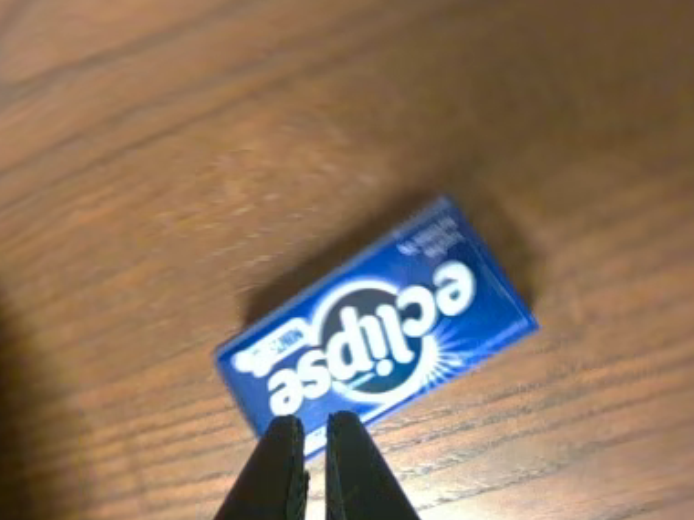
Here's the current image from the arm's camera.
> the blue Eclipse gum pack, width
Report lengths in inches. Leave out the unit.
1.4
> So how long's the blue Eclipse gum pack? Report lengths in inches. Leave out the unit.
2.9
